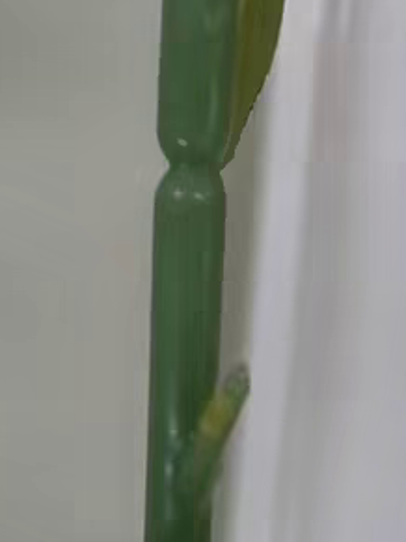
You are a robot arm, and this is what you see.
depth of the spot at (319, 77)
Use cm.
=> 26.3 centimetres
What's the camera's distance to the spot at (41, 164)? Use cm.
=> 28.8 centimetres
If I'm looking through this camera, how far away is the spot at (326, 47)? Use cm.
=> 26.2 centimetres
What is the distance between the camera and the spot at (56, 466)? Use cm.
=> 29.3 centimetres
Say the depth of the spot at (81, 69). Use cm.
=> 28.3 centimetres
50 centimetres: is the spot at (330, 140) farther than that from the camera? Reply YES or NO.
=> NO
